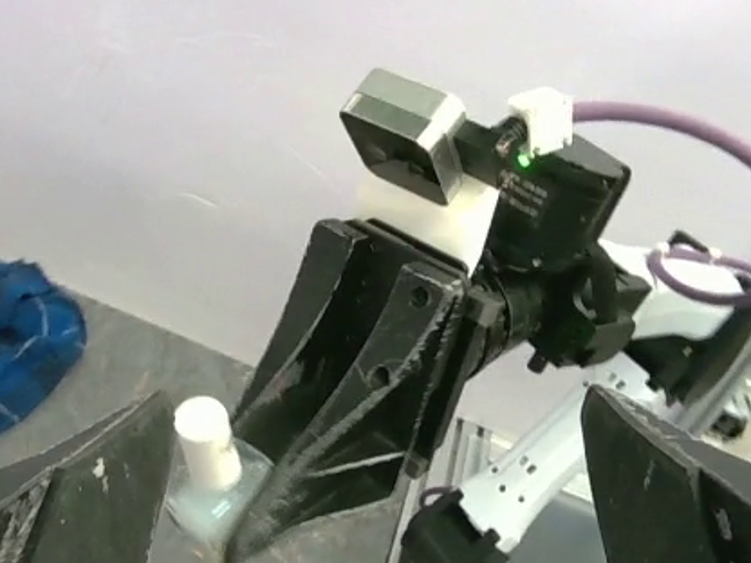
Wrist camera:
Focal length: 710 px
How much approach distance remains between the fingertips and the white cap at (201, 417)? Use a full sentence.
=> The along-axis distance from the fingertips to the white cap at (201, 417) works out to 33mm.
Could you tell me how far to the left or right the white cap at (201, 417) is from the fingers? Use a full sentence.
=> Seen from the wrist camera, the white cap at (201, 417) is offset from the fingertips by 55mm to the left.
